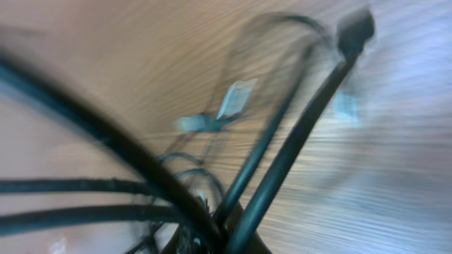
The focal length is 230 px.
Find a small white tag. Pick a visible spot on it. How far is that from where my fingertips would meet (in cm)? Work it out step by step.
Where the fingertips would meet: pixel (223, 209), depth ≈ 9.5 cm
Small white tag: pixel (239, 91), depth ≈ 26.3 cm
Ahead = object depth - fingertip depth = 26.3 - 9.5 = 16.8 cm
Right of the fingertips ≈ 1.7 cm
Down from the fingertips ≈ -7.4 cm
Distance = √(ahead² + right² + down²) = √(16.8² + 1.7² + (-7.4)²) = 18.4 cm
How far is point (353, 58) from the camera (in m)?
0.189
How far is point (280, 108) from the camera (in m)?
0.233
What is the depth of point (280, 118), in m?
0.234
